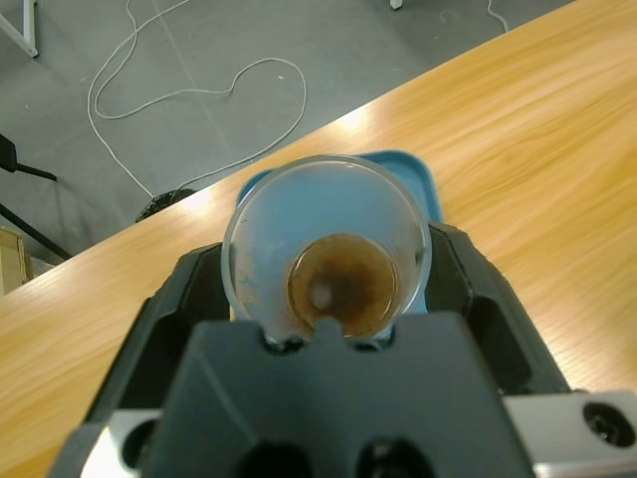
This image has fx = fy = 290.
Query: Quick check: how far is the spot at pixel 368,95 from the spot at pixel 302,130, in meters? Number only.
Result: 0.33
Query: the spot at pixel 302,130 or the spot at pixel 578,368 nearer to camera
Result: spot at pixel 578,368
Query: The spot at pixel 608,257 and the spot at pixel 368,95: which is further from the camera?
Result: spot at pixel 368,95
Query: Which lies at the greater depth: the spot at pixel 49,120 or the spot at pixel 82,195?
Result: spot at pixel 49,120
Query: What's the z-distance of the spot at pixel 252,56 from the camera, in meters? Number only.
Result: 1.46
